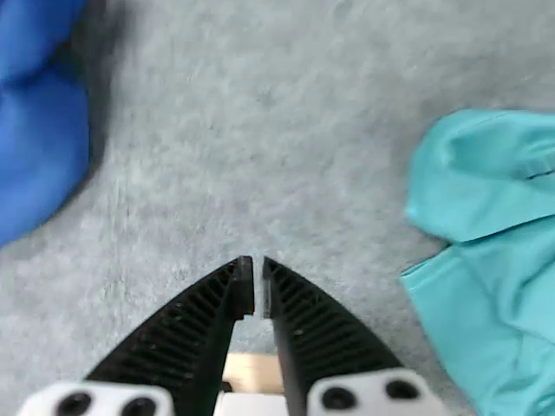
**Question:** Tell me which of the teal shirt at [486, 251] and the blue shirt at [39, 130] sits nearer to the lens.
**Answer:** The blue shirt.

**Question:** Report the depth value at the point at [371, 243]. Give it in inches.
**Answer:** Roughly 9.9 in.

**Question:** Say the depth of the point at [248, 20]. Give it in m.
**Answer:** Roughly 0.233 m.

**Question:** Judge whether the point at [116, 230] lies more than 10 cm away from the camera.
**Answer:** Yes.

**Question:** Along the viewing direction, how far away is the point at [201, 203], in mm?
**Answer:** Roughly 249 mm.

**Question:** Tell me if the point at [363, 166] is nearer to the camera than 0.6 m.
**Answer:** Yes.

